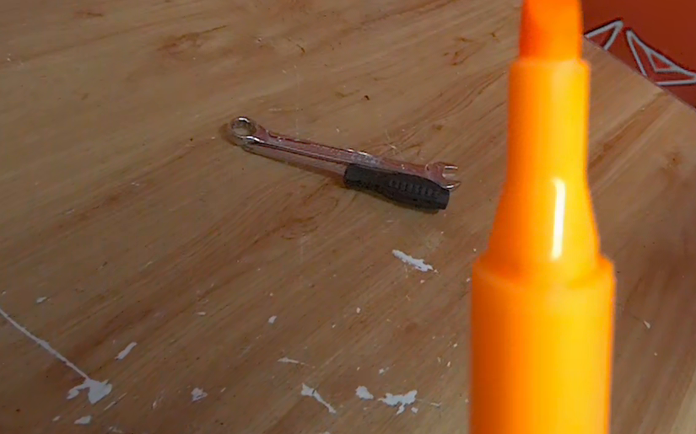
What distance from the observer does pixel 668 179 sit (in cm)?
45.9

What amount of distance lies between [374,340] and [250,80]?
237mm

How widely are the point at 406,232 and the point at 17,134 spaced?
0.245 meters

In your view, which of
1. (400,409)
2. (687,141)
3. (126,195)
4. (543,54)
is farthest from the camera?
(687,141)

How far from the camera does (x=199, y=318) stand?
1.153ft

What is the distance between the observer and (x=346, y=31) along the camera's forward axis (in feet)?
1.796

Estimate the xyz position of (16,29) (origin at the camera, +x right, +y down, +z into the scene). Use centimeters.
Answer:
(-22.5, -12.9, 49.5)

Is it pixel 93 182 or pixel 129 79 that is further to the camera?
pixel 129 79

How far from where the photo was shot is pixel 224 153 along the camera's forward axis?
17.05 inches

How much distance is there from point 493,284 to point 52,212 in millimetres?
379

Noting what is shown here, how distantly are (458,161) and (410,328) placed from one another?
151 millimetres

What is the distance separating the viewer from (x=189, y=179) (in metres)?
0.415

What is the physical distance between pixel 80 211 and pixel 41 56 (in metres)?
0.146

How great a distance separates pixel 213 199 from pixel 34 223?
0.294 feet

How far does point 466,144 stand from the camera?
0.461 meters

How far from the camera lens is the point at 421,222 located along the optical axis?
405 mm

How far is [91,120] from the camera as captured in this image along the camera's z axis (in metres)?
0.441

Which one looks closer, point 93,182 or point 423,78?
point 93,182

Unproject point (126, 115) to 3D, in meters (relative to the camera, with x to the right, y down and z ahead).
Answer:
(-0.140, -0.066, 0.447)

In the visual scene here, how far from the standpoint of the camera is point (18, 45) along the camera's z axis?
485 mm

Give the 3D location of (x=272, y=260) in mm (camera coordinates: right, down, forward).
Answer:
(-39, 24, 377)

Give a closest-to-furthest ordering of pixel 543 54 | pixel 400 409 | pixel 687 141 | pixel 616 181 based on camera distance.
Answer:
pixel 543 54 < pixel 400 409 < pixel 616 181 < pixel 687 141
